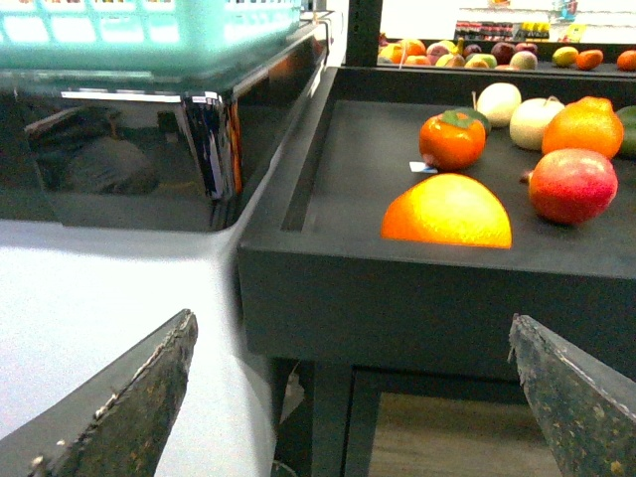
The pale teal slotted plastic basket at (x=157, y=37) sits 197 millimetres from the camera.
In the camera picture, the jaws need to travel toward the pale teal slotted plastic basket by going up.
The lateral correction needed for the pale teal slotted plastic basket is to the left.
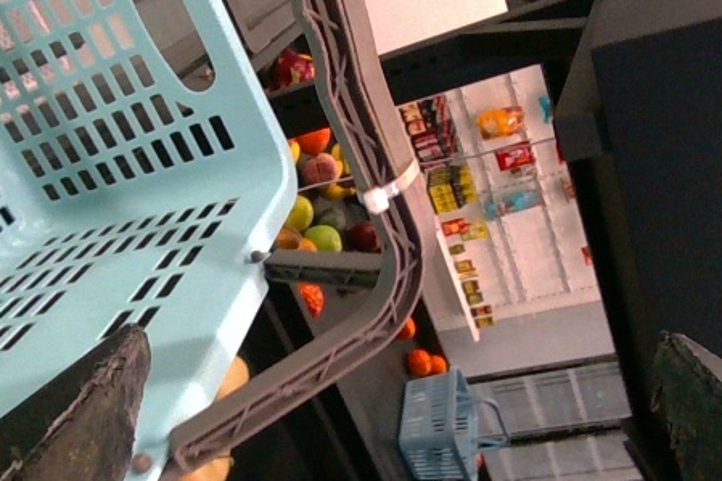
The pale teal slotted plastic basket at (x=39, y=192) sits 442 millimetres from the camera.
The lateral correction needed for the pale teal slotted plastic basket at (x=39, y=192) is to the left.
